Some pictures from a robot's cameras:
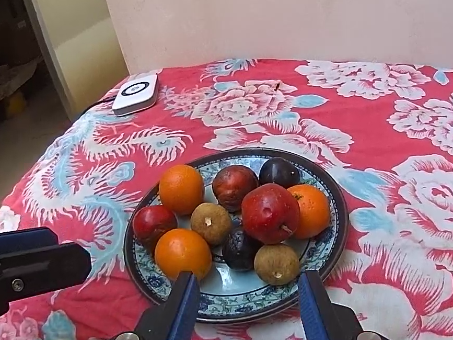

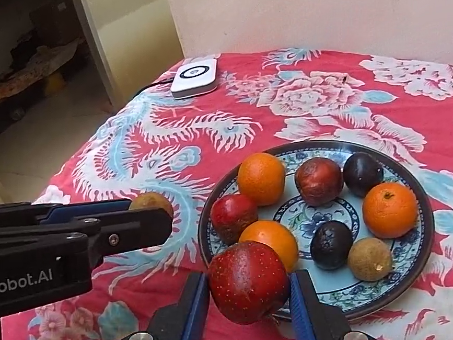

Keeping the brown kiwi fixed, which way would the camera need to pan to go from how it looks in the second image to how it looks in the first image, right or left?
right
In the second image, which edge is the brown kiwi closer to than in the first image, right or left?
right
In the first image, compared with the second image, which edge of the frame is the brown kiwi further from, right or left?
right
